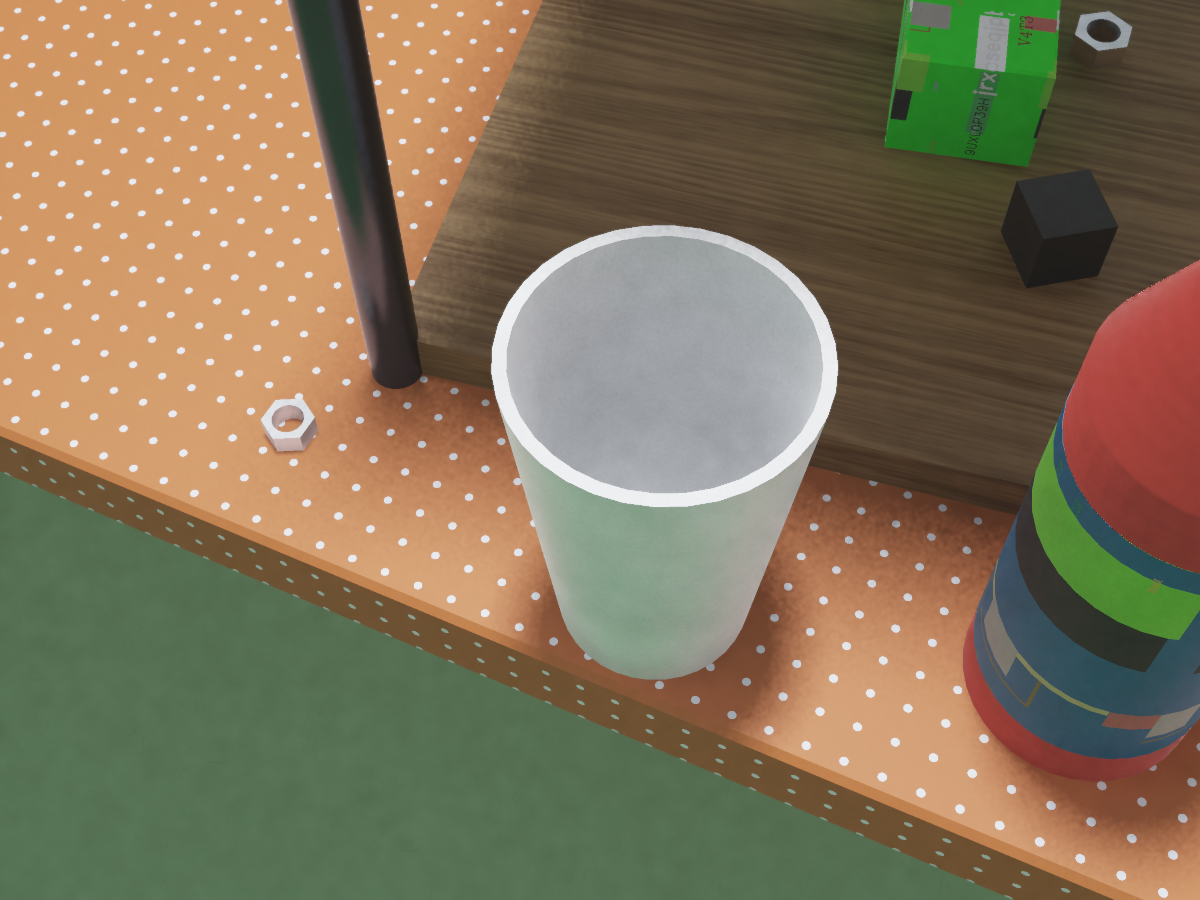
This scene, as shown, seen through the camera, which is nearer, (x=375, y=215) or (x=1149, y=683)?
(x=1149, y=683)

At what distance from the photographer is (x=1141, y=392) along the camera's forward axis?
27.8 centimetres

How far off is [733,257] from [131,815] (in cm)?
110.8

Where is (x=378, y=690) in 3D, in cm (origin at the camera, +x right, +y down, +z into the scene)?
(-19.3, 20.9, 136.0)

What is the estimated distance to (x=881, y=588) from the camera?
0.408 metres

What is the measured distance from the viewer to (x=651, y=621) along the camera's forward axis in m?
0.357

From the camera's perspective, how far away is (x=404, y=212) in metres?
0.478

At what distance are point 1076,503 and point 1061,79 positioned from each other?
0.741 ft

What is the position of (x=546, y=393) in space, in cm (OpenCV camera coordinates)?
(-1.2, -1.3, 35.4)

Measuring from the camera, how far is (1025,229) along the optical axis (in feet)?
1.423

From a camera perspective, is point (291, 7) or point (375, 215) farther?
point (375, 215)

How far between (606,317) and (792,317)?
0.146ft

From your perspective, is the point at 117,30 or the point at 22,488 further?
the point at 22,488

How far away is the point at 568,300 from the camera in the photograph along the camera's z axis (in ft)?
1.122

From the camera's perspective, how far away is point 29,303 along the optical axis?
46.0cm

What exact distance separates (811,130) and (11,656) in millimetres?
1114

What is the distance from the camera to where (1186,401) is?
27.1 cm

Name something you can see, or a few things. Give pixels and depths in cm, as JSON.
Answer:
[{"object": "cube", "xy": [1058, 228], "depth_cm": 42.5}, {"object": "nut", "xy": [283, 414], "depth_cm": 43.5}]
